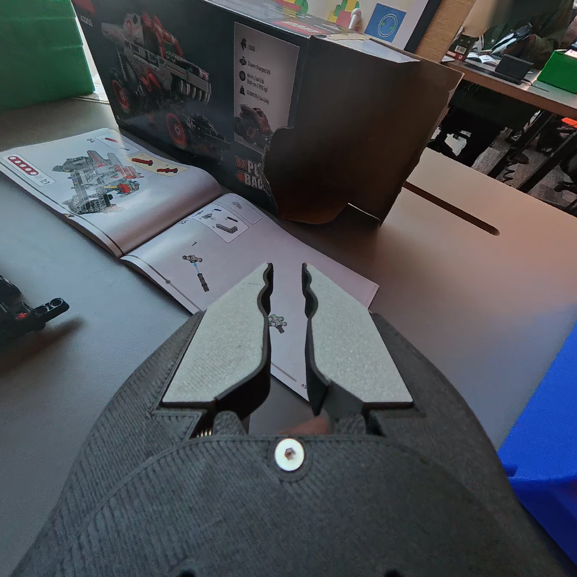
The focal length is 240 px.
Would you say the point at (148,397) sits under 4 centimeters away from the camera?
no
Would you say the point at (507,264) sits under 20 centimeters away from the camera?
no
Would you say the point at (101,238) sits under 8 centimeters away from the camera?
no
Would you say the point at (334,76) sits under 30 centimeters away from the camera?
yes
